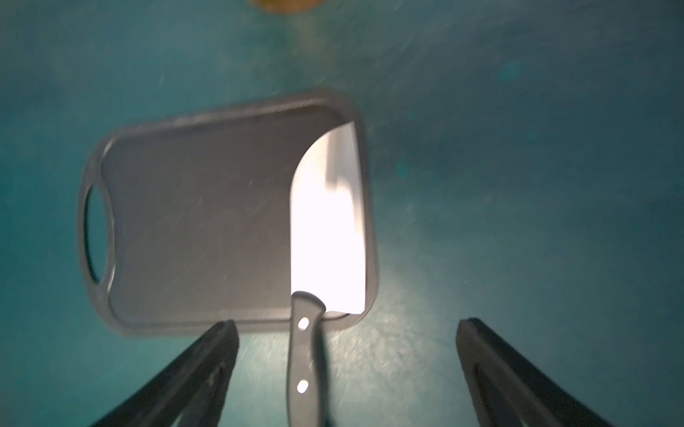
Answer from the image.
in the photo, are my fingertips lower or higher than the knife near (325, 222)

lower

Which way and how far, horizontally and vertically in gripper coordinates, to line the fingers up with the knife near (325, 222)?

2.0 cm to the left, 2.3 cm down

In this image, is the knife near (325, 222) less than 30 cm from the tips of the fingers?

yes

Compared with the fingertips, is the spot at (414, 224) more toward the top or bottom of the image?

top

